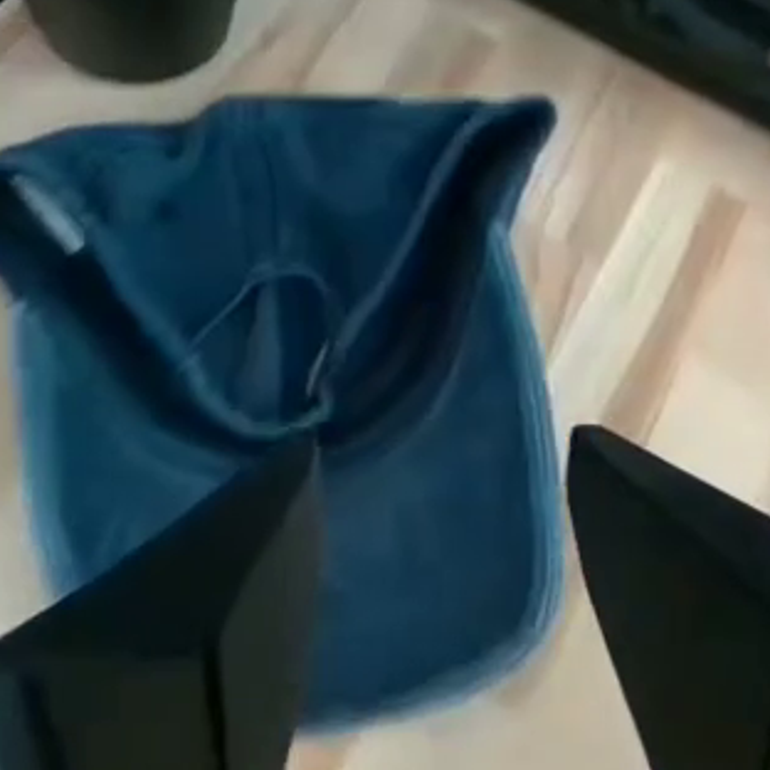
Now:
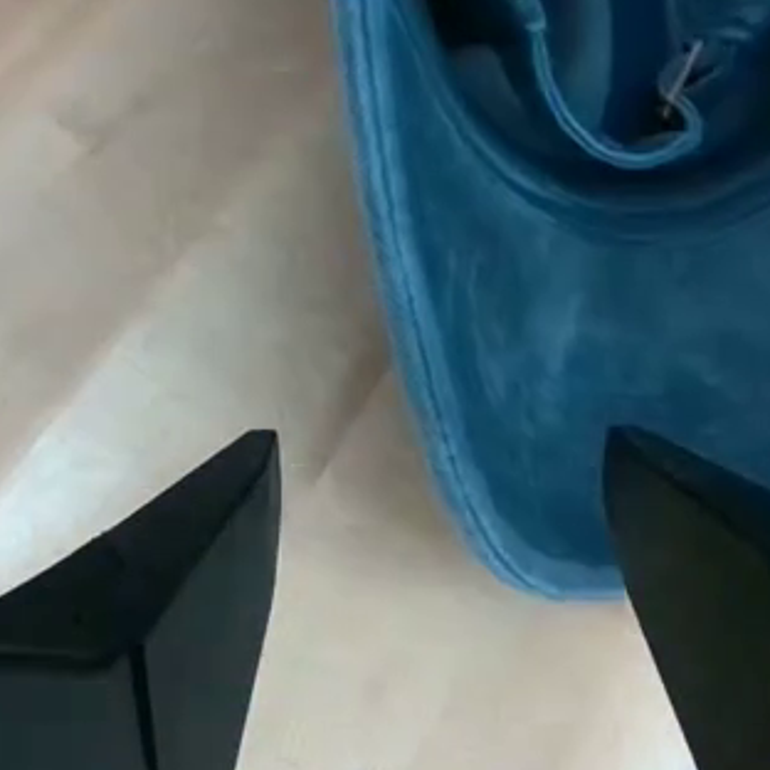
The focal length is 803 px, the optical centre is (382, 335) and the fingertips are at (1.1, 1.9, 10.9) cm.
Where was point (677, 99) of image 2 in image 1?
[316, 386]
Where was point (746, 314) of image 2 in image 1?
[356, 531]
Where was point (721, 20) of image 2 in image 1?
[336, 335]
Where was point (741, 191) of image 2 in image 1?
[368, 442]
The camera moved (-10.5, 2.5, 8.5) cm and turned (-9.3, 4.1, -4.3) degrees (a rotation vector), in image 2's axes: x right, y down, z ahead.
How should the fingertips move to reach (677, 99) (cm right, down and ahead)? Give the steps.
Match in image 1: (316, 386)
Lens distortion: small
With the camera's turn undone = (316, 386) rotated by (9.3, -4.1, 4.3) degrees = (259, 248)
Disparity in x = 259 - 677 = -418 px
Pixels from centre = 259 - 382 = -123 px
Depth = (focal length * move right - pixels from centre * move ahead) / disparity = (803 * (-10.5) - (-123) * 8.5) / (-418) = (-8431.5 - (-1045.5)) / (-418) = -7386 / (-418) = 17.7 cm
Right of the camera = (x - centre x) * depth / focal length = (677 - 382) * 17.7 / 803 = 6.5 cm
Down from the camera = (y - centre y) * depth / focal length = (99 - 335) * 17.7 / 803 = -5.2 cm
From the fingertips = (right, down, depth) - fingertips = (6.5, -5.2, 17.7) - (1.1, 1.9, 10.9) = (5.4, -7.1, 6.8) cm
Would the fingertips close on that exact spot? no
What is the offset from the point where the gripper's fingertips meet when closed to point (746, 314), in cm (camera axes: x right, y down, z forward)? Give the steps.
Match in image 1: (356, 531)
Lens distortion: small
With the camera's turn undone = (356, 531) rotated by (9.3, -4.1, 4.3) degrees = (290, 393)
Disparity in x = 290 - 746 = -456 px
Pixels from centre = 290 - 382 = -92 px
Depth = (focal length * move right - pixels from centre * move ahead) / disparity = (803 * (-10.5) - (-92) * 8.5) / (-456) = (-8431.5 - (-782)) / (-456) = -7649.5 / (-456) = 16.8 cm
Right of the camera = (x - centre x) * depth / focal length = (746 - 382) * 16.8 / 803 = 7.6 cm
Down from the camera = (y - centre y) * depth / focal length = (314 - 335) * 16.8 / 803 = -0.4 cm
From the fingertips = (right, down, depth) - fingertips = (7.6, -0.4, 16.8) - (1.1, 1.9, 10.9) = (6.5, -2.3, 5.9) cm
Would the fingertips close on that exact spot? no
